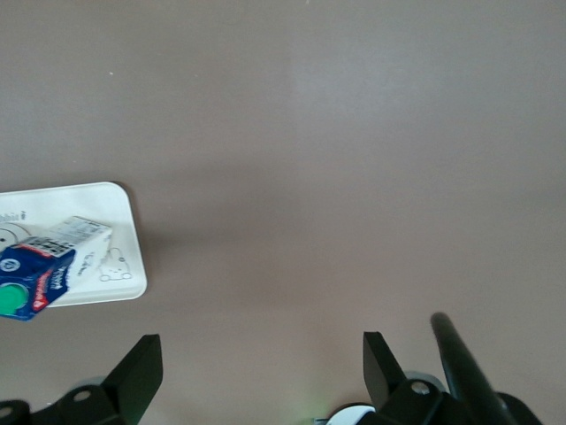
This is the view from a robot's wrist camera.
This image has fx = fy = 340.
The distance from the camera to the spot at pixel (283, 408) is 0.711 m.
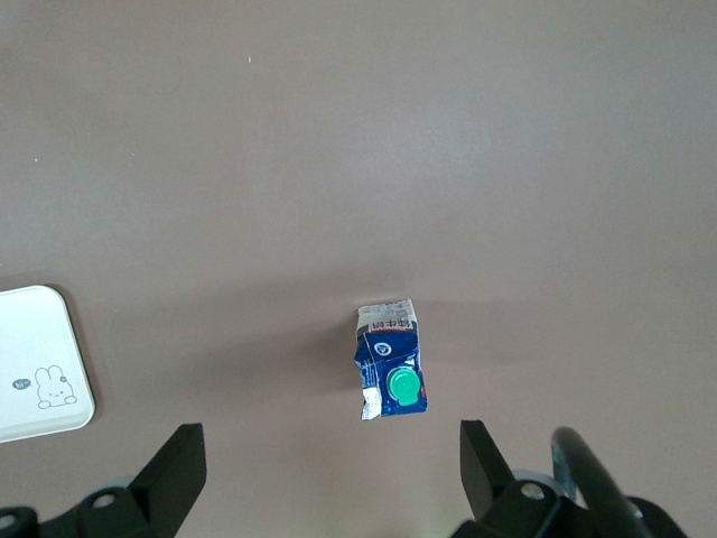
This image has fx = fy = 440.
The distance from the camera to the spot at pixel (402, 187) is 0.591 m.
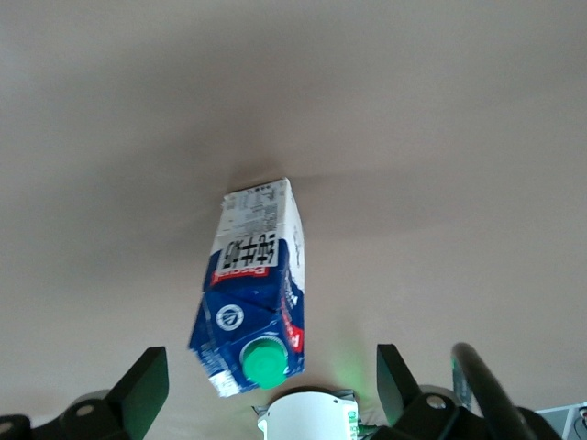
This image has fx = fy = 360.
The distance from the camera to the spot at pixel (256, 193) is 0.377 m.
